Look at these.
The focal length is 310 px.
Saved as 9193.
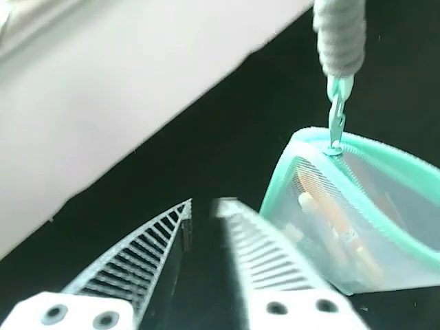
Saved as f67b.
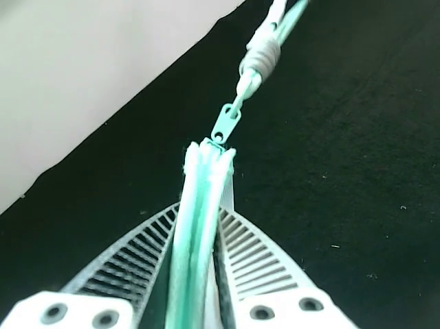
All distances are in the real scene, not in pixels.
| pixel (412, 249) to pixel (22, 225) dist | 498 mm |
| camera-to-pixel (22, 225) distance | 454 mm |
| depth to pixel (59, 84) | 381 mm |
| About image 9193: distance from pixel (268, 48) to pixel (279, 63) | 31 mm |
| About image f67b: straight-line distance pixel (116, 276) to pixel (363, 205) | 314 mm |
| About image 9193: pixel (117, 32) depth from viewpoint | 343 mm |
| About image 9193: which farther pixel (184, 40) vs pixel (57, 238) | pixel (57, 238) |
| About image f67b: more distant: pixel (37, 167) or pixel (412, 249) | pixel (37, 167) |
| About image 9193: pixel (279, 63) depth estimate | 506 mm |
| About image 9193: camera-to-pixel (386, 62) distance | 471 mm |
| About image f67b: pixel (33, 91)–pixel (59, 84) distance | 29 mm |
